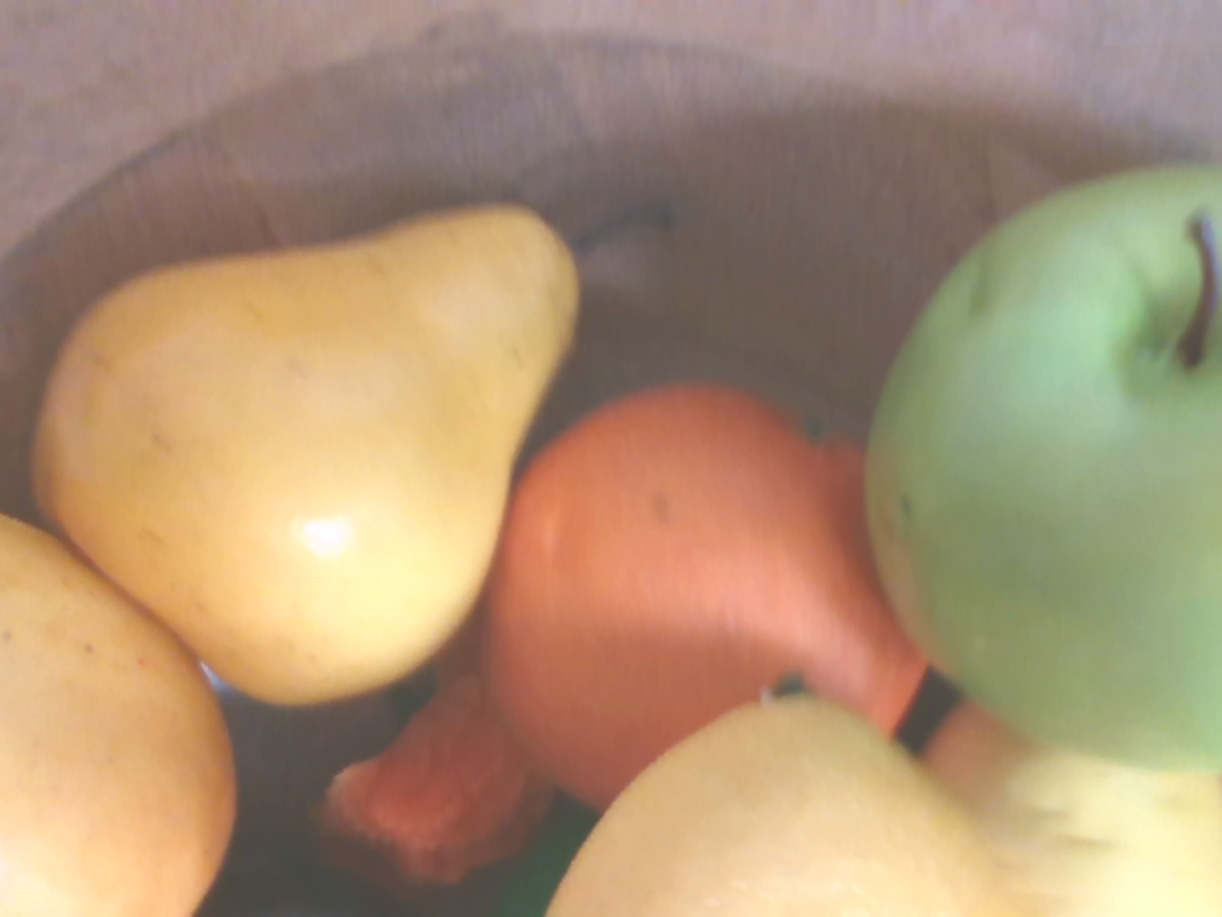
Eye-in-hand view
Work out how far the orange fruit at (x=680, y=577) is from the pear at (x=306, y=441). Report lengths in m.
0.058
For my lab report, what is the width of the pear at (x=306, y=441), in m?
0.071
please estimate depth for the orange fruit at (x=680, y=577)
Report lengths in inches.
8.0
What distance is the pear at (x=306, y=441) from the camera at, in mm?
190
